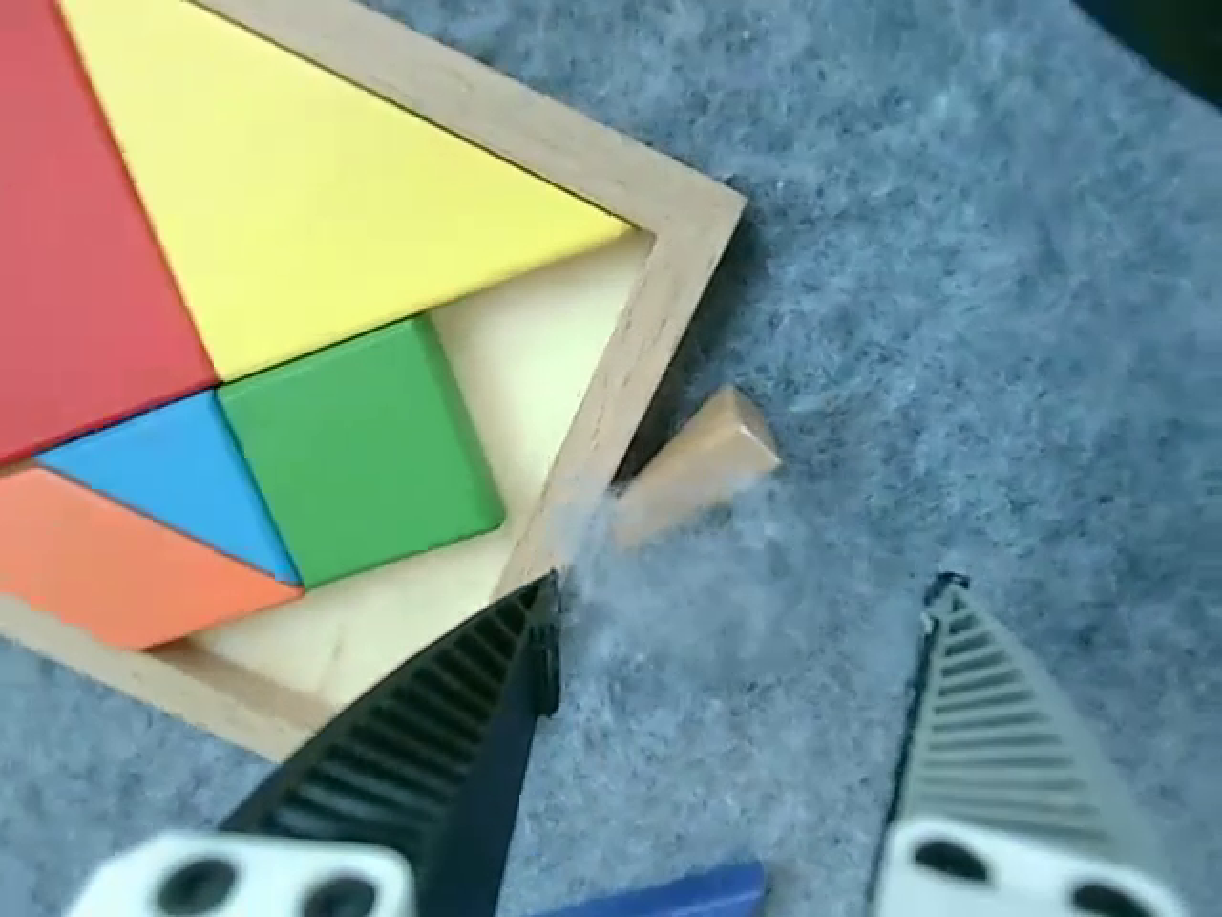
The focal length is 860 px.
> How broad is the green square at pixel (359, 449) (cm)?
3.6 cm, roughly.
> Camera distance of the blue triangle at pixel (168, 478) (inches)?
It's about 5.5 in away.
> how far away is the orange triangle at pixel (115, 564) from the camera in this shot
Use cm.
Somewhere near 14.5 cm.
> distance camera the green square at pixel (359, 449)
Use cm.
Roughly 13.4 cm.
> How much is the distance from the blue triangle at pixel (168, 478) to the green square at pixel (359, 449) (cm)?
My estimate is 3.3 cm.
